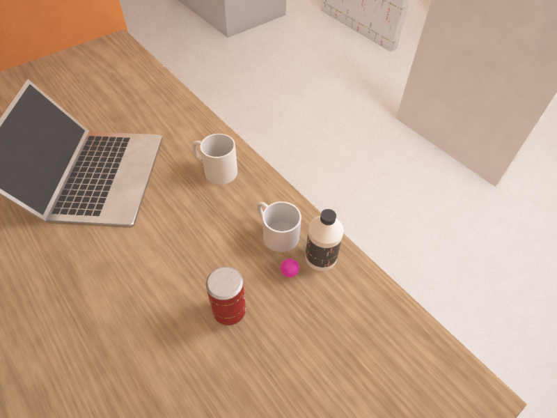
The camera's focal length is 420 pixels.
Question: I need to know: is the can at x=226, y=295 over 96 centimeters from the camera? Reply YES or NO.
Answer: NO.

Question: I need to know: is the spot at pixel x=133, y=99 over 70 centimeters from the camera? Reply YES or NO.
Answer: YES.

Question: I need to know: is the bottle at x=324, y=241 over 200 centimeters from the camera? Reply YES or NO.
Answer: NO.

Question: I need to know: is the mug at x=218, y=166 over 200 centimeters from the camera? Reply YES or NO.
Answer: NO.

